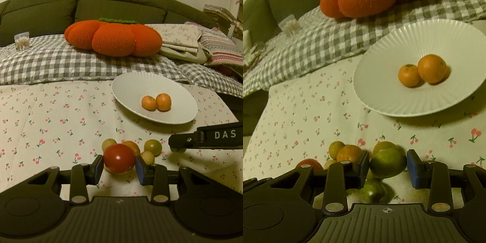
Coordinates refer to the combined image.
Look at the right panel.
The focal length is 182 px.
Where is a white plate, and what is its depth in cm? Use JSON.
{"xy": [473, 40], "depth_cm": 23.9}
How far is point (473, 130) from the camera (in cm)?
19.6
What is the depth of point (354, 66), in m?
0.38
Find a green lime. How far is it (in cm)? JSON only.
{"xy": [388, 163], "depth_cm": 12.7}
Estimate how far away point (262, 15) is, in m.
0.86
